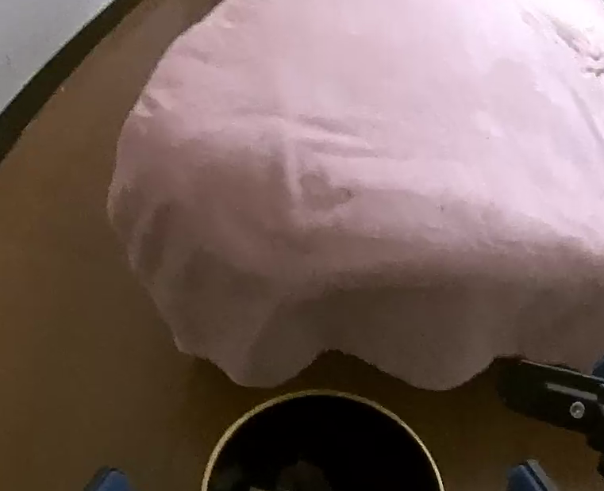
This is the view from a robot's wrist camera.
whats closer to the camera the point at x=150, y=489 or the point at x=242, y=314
point at x=242, y=314
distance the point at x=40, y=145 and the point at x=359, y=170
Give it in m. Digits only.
0.859
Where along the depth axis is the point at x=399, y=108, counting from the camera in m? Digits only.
0.529
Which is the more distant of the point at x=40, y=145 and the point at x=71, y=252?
point at x=40, y=145
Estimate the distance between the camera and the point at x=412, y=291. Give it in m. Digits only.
0.415
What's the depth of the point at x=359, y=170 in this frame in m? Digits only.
0.435
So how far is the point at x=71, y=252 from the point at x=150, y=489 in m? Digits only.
0.447
